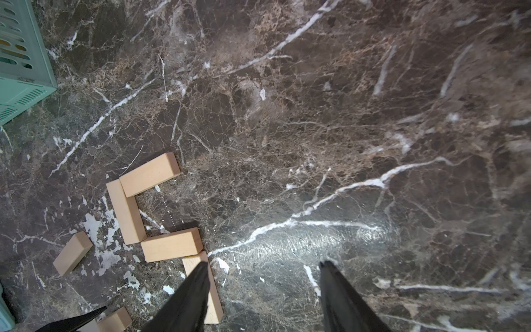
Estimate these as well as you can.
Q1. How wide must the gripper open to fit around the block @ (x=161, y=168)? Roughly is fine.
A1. Around 0.03 meters.

